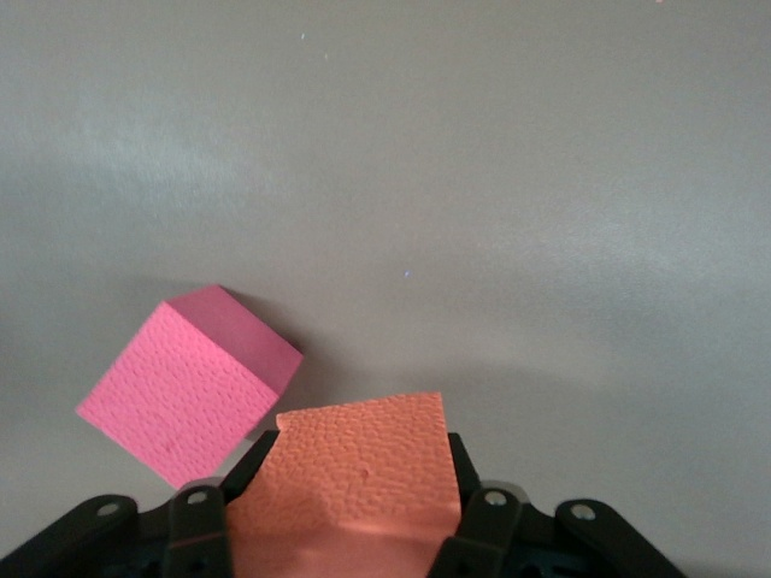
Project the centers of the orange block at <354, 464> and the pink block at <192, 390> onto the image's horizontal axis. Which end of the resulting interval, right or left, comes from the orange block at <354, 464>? right
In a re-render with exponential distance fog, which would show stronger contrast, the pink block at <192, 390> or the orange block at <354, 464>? the orange block
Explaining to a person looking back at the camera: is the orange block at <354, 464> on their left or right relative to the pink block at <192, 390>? left
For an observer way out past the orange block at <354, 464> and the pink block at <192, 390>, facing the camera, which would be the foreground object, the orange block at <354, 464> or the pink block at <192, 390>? the pink block
